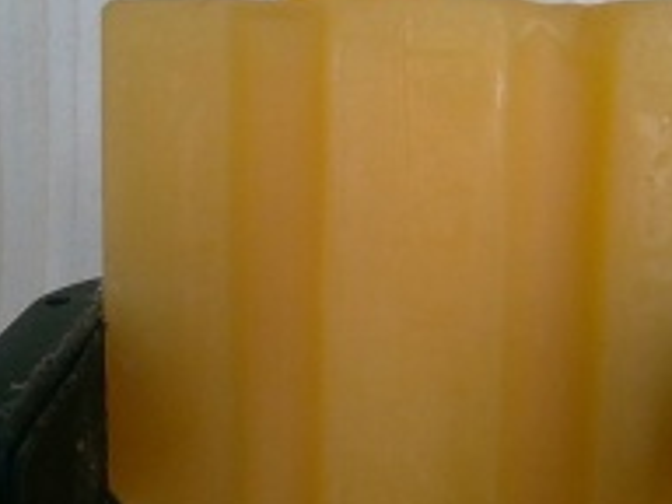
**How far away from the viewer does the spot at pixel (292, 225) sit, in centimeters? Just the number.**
7.2

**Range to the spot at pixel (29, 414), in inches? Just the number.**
2.6

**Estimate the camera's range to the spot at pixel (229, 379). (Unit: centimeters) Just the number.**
7.5

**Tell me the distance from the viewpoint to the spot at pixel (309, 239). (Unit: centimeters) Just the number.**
7.2

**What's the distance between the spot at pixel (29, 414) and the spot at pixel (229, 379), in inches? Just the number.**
0.7

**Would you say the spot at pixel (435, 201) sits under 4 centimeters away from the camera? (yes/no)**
No.

